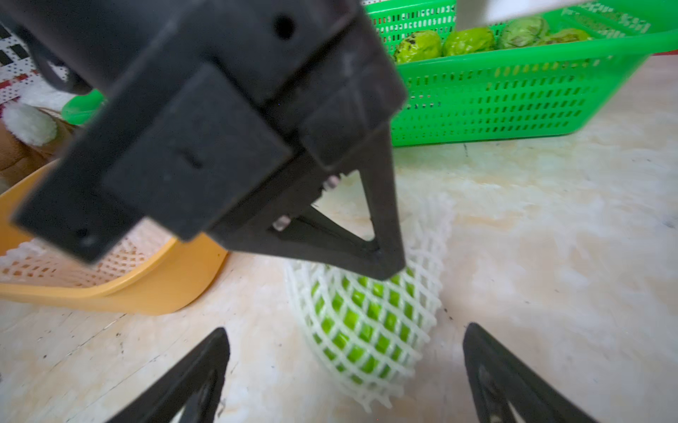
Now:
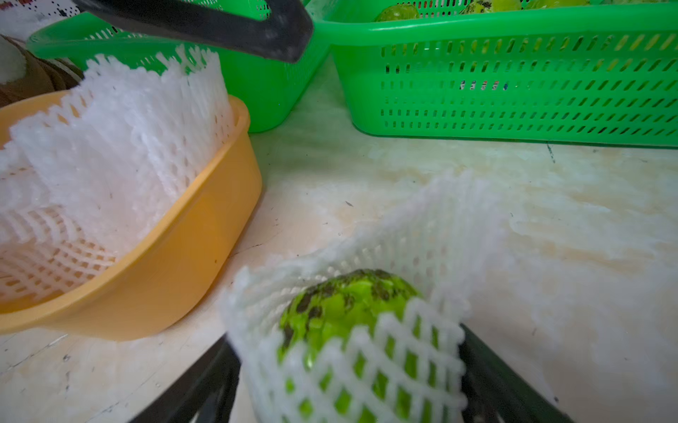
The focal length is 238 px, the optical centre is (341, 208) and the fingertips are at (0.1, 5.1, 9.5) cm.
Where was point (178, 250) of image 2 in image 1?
[191, 245]
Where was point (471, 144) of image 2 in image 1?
[408, 150]
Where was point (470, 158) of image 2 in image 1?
[405, 161]
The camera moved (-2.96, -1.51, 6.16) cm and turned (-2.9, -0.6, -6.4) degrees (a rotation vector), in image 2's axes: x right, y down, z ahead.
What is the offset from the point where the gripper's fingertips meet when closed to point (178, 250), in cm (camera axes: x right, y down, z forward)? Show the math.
In image 1: (191, 245)
Lens distortion: small
With the camera's turn undone = (191, 245) rotated by (2.9, 0.6, 6.4) degrees = (193, 216)
Shift in y = 216 - 250 = -34 px
Pixels from centre = 216 - 208 = 8 px
Depth = (focal length · move down - pixels from centre · move ahead) / shift = (238 · (-1.51) - 8 · 6.16) / (-34) = (-359.38 - 49.28) / (-34) = -408.66 / (-34) = 12.0 cm
Right of the camera = (x - centre x) · depth / focal length = (178 - 341) · 12.0 / 238 = -8.2 cm
Down from the camera = (y - centre y) · depth / focal length = (250 - 208) · 12.0 / 238 = 2.1 cm
Offset = (right, down, depth) - fingertips = (-8.2, 2.1, 12.0) - (0.1, 5.1, 9.5) = (-8.3, -3.0, 2.5) cm
Between the fingers? no
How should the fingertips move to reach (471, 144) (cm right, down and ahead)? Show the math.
In image 1: (408, 150)
Lens distortion: small
With the camera's turn undone = (408, 150) rotated by (2.9, 0.6, 6.4) degrees = (418, 145)
Shift in x = 418 - 471 = -53 px
Pixels from centre = 418 - 341 = 77 px
Depth = (focal length · move right - pixels from centre · move ahead) / shift = (238 · (-2.96) - 77 · 6.16) / (-53) = (-704.48 - 474.32) / (-53) = -1178.8 / (-53) = 22.2 cm
Right of the camera ≈ 12.1 cm
Down from the camera ≈ -5.6 cm
Offset = (right, down, depth) - fingertips = (12.1, -5.6, 22.2) - (0.1, 5.1, 9.5) = (12.0, -10.7, 12.7) cm
Between the fingers? no
